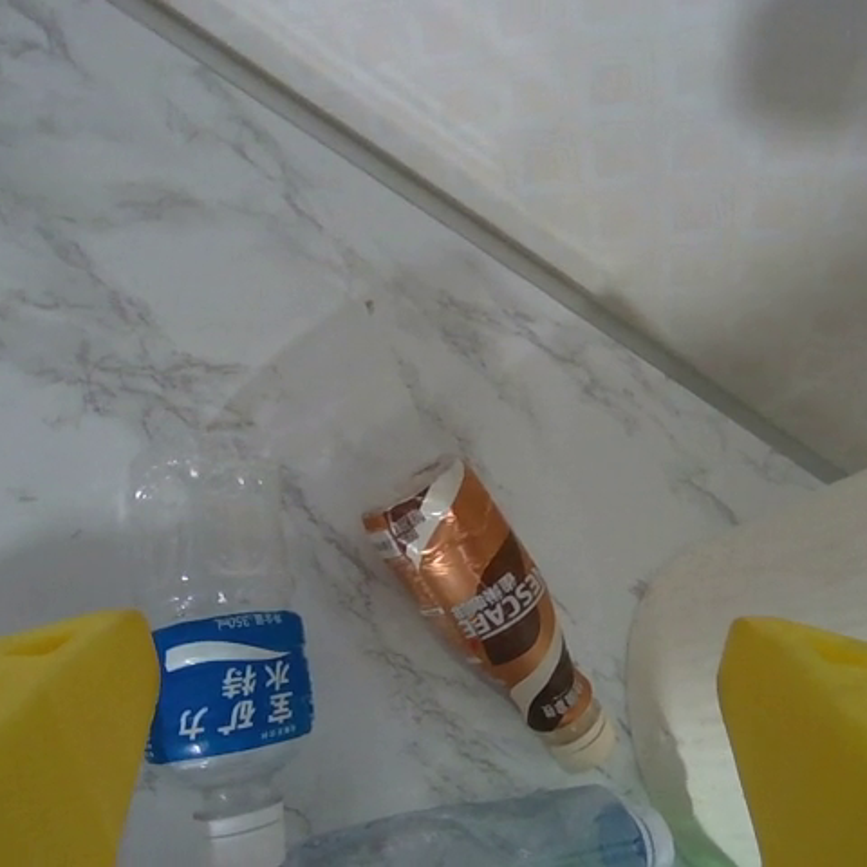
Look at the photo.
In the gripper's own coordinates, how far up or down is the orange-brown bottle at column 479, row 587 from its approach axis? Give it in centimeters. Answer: 14.3 down
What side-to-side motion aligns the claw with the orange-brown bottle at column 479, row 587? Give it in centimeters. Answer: 1.7 right
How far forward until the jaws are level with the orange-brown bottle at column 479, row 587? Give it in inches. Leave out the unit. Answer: 6.7
